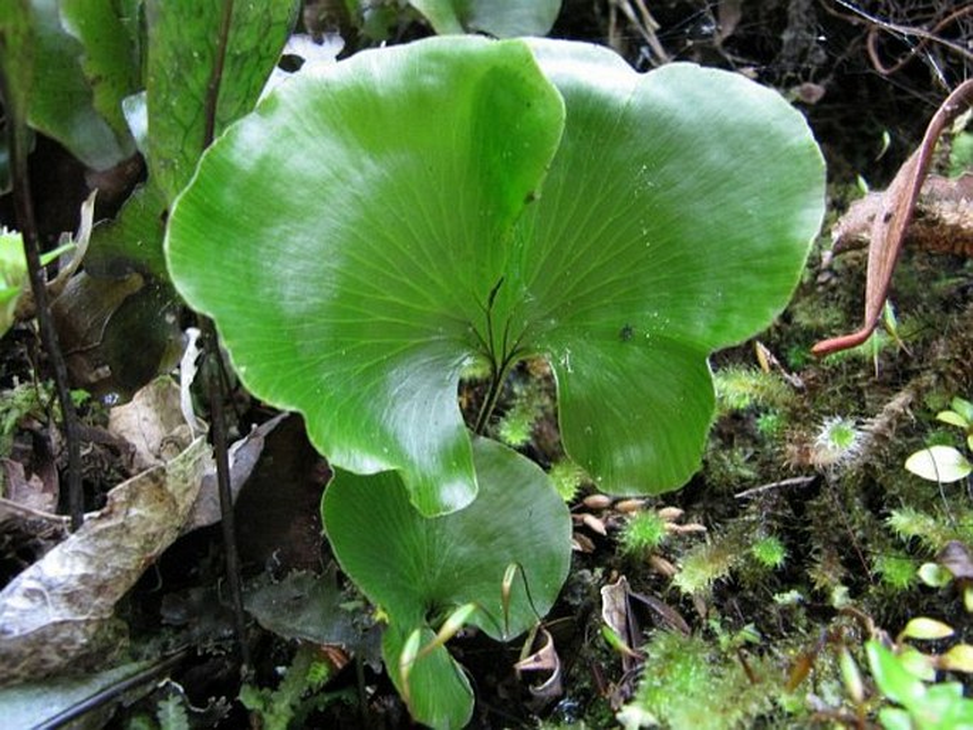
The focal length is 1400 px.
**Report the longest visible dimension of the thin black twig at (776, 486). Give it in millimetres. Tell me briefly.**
Looks like 12 mm.

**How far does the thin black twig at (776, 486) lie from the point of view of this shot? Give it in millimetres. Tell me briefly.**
197 mm, roughly.

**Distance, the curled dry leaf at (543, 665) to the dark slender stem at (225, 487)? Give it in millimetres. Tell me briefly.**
Just about 43 mm.

